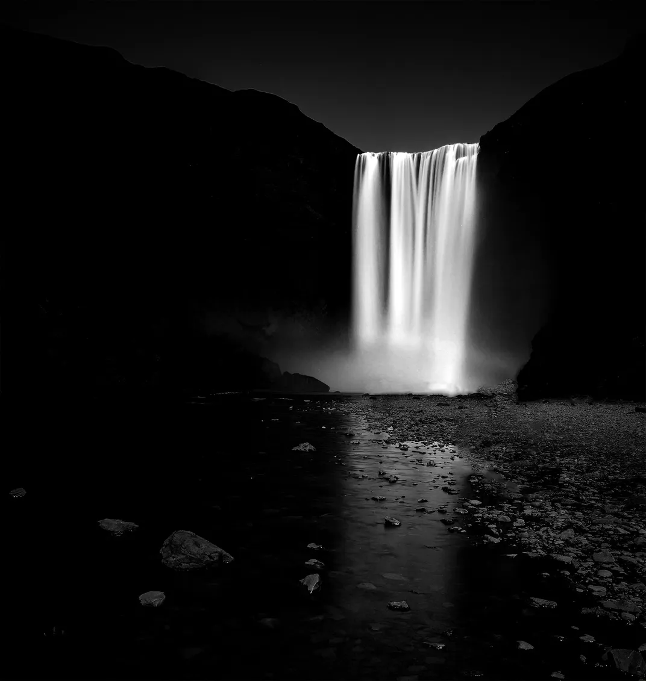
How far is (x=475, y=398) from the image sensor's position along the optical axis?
2797cm

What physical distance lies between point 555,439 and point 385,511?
820 cm

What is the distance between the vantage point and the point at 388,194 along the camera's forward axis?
127 ft

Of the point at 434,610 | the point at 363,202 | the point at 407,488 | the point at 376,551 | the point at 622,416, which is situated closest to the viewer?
the point at 434,610

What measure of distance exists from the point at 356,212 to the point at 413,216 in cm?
475

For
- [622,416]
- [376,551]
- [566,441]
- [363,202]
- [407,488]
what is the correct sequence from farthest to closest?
[363,202]
[622,416]
[566,441]
[407,488]
[376,551]

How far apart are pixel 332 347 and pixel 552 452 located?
30681mm

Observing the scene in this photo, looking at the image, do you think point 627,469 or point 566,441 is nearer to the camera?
point 627,469

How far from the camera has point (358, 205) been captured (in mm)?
39438

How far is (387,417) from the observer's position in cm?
1909

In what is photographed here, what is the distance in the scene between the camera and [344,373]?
40156 mm

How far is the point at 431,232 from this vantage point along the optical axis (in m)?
37.4

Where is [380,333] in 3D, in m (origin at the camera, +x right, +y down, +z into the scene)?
(4.74, -0.60, 40.09)

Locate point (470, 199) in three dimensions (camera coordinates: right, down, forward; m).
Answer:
(10.89, -10.43, 35.97)

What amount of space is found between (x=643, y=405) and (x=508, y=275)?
16829mm

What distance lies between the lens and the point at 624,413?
1883 centimetres

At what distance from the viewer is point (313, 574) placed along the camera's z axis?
531cm

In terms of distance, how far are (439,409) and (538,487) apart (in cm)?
1319

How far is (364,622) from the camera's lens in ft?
14.6

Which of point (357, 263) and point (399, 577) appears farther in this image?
point (357, 263)

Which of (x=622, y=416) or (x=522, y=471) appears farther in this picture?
(x=622, y=416)

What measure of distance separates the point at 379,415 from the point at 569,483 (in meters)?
11.3

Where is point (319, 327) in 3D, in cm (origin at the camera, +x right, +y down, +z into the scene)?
(-29, -115, 4206)
